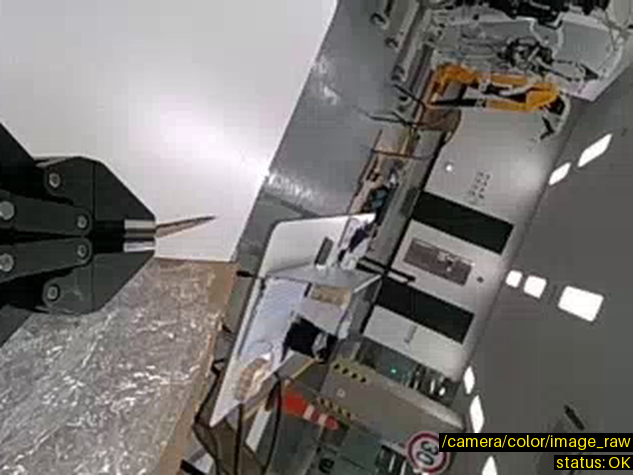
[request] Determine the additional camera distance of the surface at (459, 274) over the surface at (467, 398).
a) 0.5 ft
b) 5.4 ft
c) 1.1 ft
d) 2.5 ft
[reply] b
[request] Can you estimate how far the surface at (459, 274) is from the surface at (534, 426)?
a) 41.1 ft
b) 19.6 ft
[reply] b
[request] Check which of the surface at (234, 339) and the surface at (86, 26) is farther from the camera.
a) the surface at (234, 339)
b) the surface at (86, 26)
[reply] a
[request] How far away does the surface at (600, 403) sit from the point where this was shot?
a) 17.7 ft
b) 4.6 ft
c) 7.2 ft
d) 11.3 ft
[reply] d
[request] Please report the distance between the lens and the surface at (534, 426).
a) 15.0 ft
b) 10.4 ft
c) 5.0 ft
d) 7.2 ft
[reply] a
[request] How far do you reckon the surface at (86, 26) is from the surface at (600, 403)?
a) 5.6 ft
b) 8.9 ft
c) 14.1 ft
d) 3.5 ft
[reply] c
